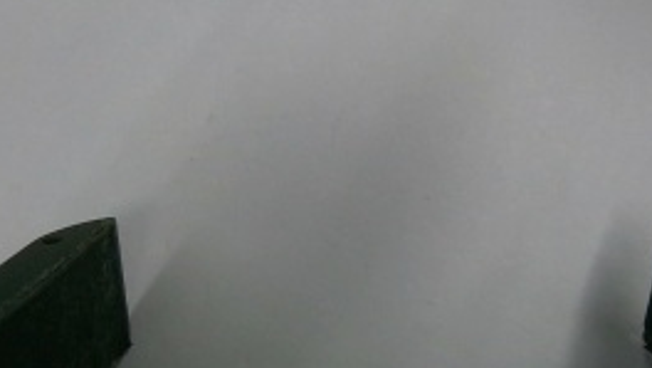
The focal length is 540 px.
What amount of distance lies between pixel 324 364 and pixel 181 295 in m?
0.030

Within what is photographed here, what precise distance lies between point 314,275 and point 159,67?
2.33 inches

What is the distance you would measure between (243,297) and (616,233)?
7.5cm

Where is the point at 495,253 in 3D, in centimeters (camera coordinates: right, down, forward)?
(3.3, 1.4, 10.4)

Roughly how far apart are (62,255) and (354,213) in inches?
2.15

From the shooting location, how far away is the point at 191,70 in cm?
12.1

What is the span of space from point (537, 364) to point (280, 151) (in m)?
0.064

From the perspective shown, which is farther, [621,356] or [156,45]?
[156,45]

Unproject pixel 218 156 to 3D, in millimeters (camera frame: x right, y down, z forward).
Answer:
(-22, -6, 113)

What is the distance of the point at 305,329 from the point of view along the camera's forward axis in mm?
98

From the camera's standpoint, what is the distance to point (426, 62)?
0.122m

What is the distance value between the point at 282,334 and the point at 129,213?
0.039 m

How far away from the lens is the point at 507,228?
10.6cm

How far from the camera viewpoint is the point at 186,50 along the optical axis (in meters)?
0.124

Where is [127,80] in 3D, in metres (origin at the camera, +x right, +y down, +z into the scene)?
(-0.044, -0.023, 0.120)

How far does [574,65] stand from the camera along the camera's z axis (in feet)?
0.401

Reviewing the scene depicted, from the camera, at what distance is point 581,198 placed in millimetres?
108

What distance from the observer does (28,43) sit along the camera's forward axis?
0.125 meters

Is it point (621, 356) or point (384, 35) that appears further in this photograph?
point (384, 35)

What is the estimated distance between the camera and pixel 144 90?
0.391ft
